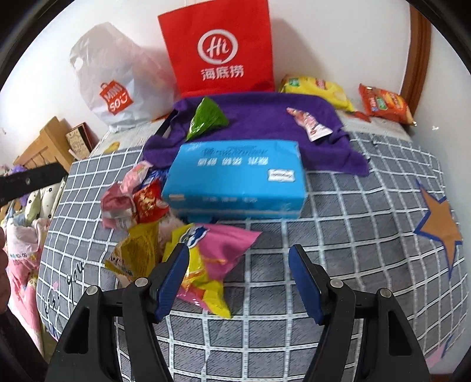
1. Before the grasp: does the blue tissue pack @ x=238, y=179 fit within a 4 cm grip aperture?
no
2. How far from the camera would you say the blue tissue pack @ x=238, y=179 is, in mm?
Its depth is about 182 mm.
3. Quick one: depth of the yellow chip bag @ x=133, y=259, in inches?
Maybe 5.5 in.
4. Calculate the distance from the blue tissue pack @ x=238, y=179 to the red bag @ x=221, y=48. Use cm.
Close to 30.5 cm.
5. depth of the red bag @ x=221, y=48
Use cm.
27.3 cm or so.
